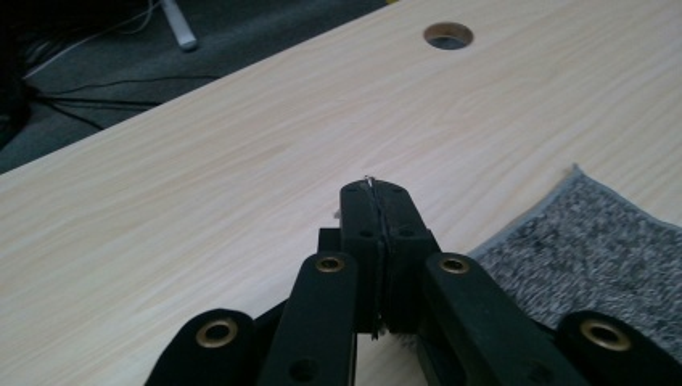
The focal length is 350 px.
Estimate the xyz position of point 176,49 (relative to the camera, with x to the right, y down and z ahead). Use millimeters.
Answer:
(-719, -629, 1511)

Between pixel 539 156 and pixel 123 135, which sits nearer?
pixel 539 156

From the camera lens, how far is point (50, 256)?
24.1 cm

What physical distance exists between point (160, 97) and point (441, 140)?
135.0 centimetres

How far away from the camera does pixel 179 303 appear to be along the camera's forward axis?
21.6 centimetres

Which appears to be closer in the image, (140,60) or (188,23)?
(140,60)

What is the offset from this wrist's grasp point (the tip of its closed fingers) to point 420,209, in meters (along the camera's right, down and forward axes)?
(0.046, 0.004, 0.129)

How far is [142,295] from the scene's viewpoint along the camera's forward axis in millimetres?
221

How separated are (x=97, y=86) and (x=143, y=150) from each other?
1434mm

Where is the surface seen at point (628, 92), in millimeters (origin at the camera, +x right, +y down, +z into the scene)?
(245, -86, 295)

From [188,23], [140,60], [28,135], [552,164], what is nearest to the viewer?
[552,164]

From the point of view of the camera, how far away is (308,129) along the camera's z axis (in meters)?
0.29

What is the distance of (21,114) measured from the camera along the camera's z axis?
130.4cm

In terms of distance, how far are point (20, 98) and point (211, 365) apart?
5.875ft

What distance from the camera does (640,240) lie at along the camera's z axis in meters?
0.21

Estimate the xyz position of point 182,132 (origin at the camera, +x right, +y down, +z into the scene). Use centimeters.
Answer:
(-13.7, -5.2, 30.1)

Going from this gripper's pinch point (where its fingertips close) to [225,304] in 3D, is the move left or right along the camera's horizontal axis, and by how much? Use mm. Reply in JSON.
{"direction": "left", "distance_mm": 80}

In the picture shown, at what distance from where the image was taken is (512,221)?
0.767 feet

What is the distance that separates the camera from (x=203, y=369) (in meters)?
0.05

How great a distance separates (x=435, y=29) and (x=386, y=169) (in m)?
0.20

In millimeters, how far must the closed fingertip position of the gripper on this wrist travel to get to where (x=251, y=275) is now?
136

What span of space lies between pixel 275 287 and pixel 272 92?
0.610 feet

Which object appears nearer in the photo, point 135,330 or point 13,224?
point 135,330

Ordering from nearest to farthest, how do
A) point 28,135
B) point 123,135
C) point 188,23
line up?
point 123,135
point 28,135
point 188,23

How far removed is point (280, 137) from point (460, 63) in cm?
18.5

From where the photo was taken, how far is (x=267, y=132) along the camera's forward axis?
294 mm

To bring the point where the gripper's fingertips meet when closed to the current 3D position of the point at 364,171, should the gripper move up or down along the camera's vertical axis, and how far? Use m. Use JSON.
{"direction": "up", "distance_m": 0.024}
